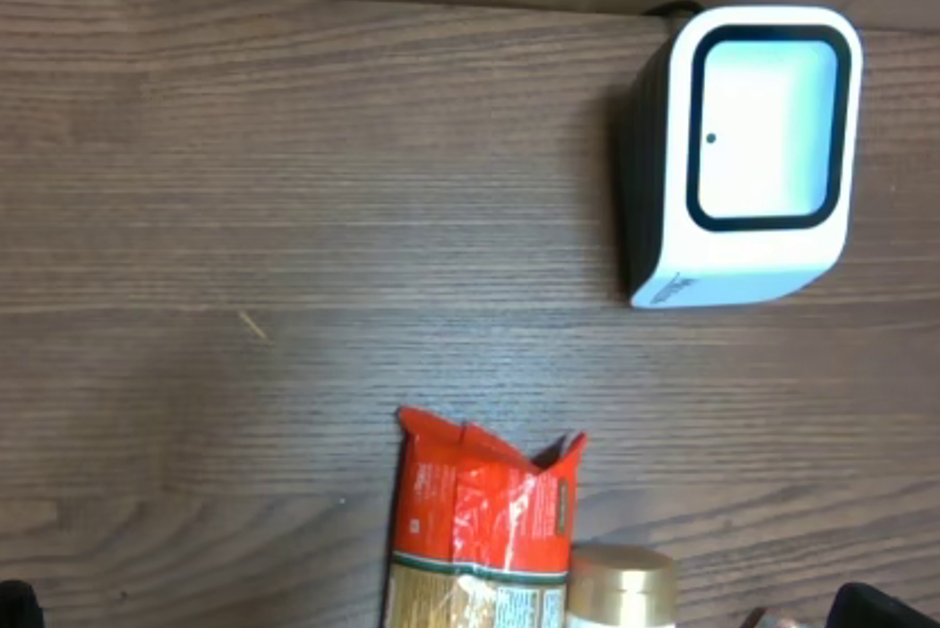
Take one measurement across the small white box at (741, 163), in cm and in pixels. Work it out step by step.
Physical size ≈ 13.3 cm
Edge pixels: (741, 7), (741, 302)
Size in the image = 302 - 7 = 295 px
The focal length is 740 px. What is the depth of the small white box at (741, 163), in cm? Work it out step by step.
Distance = focal length × physical size / size in the image = 740 × 13.3 / 295 = 33.4 cm
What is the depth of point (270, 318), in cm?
36.0
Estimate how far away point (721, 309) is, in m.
0.387
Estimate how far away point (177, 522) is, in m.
0.344
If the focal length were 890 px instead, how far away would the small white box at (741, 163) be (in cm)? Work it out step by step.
Distance = focal length × physical size / size in the image = 890 × 13.3 / 295 = 40.1 cm
